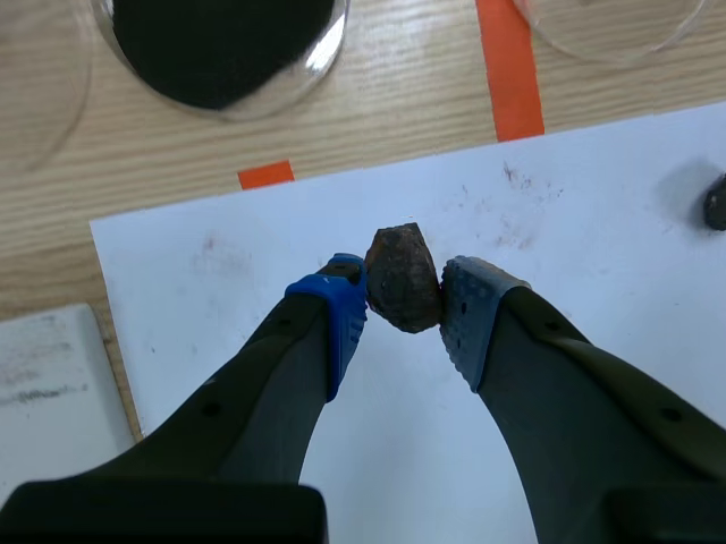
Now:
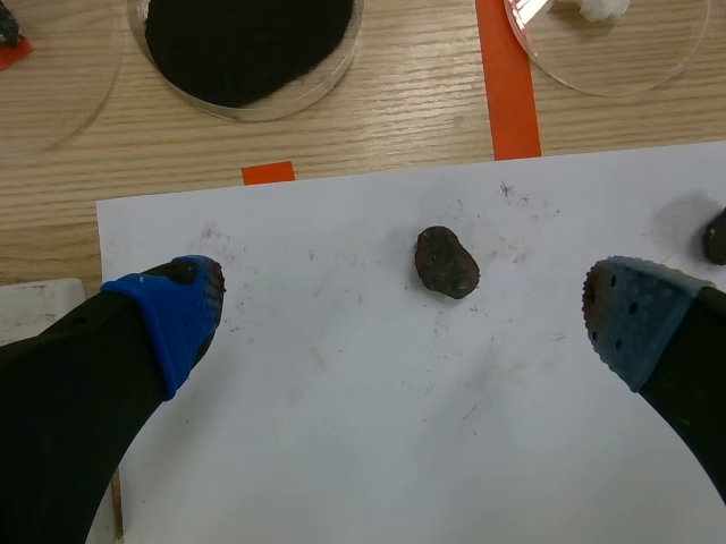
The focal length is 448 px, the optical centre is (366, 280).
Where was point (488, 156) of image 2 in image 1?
[490, 139]
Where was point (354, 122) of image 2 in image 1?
[350, 113]
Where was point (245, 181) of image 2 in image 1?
[243, 186]
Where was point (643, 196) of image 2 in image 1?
[647, 167]
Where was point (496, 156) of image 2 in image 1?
[499, 138]
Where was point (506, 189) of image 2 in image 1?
[509, 172]
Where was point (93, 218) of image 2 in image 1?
[89, 238]
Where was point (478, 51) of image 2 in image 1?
[475, 22]
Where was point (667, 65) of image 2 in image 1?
[673, 22]
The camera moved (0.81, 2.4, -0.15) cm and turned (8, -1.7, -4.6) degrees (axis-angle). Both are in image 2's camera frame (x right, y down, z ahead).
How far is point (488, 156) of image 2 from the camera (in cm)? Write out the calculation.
Match in image 1: (490, 139)
Lens distortion: small
Without the rotation = (490, 139) rotated by (-8, 1.7, 4.6) degrees = (508, 215)
Disparity in y = 215 - 156 = 59 px
Pixels from centre = 215 - 280 = -65 px
Depth = (focal length * move down - pixels from centre * move ahead) / disparity = (448 * 2.4 - (-65) * (-0.15)) / 59 = (1075.2 - 9.75) / 59 = 1065.45 / 59 = 18.1 cm
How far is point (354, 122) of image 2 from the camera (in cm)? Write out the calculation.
Match in image 1: (350, 113)
Lens distortion: small
Without the rotation = (350, 113) rotated by (-8, 1.7, 4.6) degrees = (374, 181)
Disparity in y = 181 - 122 = 59 px
Pixels from centre = 181 - 280 = -99 px
Depth = (focal length * move down - pixels from centre * move ahead) / disparity = (448 * 2.4 - (-99) * (-0.15)) / 59 = (1075.2 - 14.85) / 59 = 1060.35 / 59 = 18.0 cm
